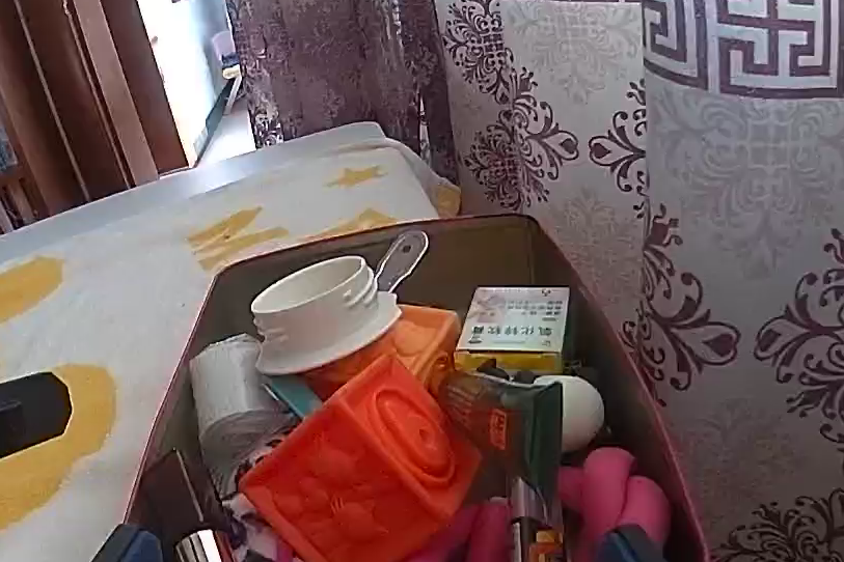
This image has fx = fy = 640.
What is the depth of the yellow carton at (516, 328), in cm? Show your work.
Actual span: about 4.4 cm
Opposite edges: (464, 326), (567, 330)
Span in pixels = sqrt((567 - 464)^2 + (330 - 326)^2) = 103 px
Distance from the camera = focal length * actual span / span in pixels = 640 * 4.4 / 103 = 27.3 cm
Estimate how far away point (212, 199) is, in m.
0.61
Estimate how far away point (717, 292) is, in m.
0.20
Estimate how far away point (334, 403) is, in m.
0.18
